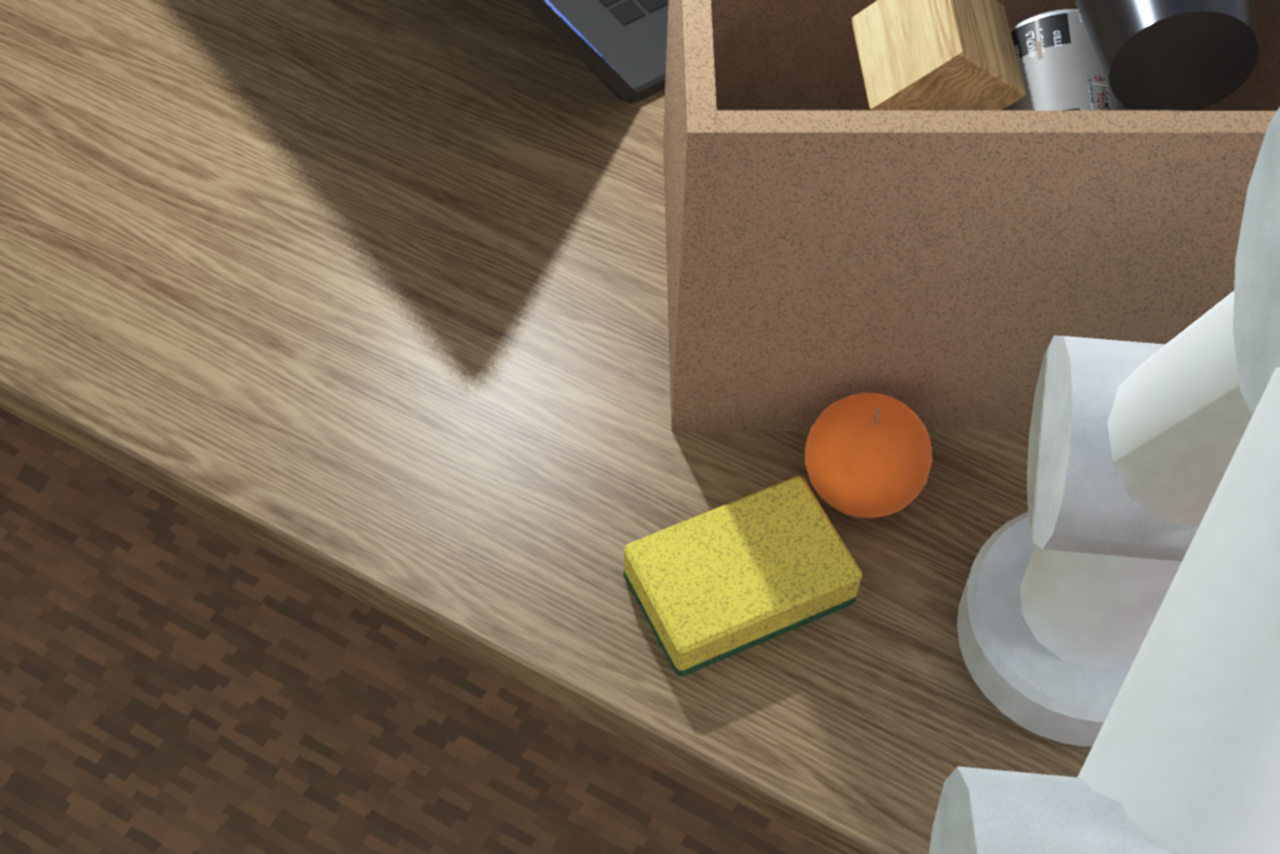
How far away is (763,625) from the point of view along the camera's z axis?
0.816m

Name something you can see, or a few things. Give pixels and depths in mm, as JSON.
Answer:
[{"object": "cube", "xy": [937, 55], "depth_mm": 802}]

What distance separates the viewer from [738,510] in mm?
841

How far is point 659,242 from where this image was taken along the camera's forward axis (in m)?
0.969

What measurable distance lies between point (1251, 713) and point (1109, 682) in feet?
1.369

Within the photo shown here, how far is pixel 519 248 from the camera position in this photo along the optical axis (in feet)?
3.166

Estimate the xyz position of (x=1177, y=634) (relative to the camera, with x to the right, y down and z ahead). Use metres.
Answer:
(0.122, 0.047, 0.400)

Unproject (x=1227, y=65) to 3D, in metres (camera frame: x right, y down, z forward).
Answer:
(0.258, -0.159, 0.773)

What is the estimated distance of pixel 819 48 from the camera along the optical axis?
0.935m

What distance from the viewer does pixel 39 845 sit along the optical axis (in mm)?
1422

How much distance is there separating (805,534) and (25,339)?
0.424 meters

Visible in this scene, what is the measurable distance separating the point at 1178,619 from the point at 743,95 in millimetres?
608

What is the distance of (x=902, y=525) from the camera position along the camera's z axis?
870mm

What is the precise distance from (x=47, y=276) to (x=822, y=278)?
16.97 inches

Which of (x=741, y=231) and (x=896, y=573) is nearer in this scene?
(x=741, y=231)

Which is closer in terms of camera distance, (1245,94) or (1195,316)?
(1195,316)

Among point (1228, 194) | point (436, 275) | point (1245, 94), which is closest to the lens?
point (1228, 194)

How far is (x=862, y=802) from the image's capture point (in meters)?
0.789
